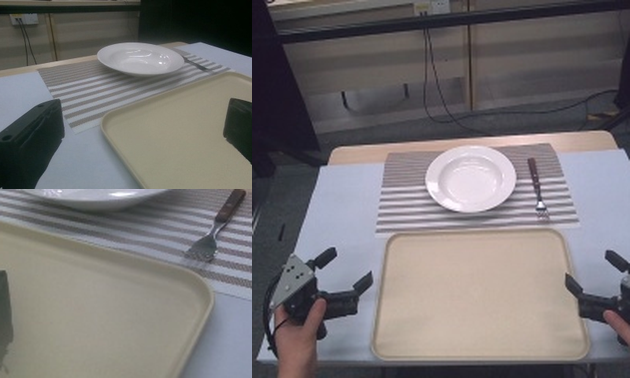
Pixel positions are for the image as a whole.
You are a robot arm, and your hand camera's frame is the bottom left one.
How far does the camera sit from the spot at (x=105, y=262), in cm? 26.6
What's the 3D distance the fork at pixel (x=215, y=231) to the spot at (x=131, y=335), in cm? 16.8
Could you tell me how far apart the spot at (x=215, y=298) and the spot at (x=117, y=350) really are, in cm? 8.7
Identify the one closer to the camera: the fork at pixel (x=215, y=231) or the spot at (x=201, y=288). spot at (x=201, y=288)
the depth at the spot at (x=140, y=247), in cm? 29.7
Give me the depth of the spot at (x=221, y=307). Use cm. 22.5
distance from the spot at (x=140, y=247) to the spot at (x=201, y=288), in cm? 8.9
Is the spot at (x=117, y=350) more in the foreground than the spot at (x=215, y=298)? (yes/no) yes
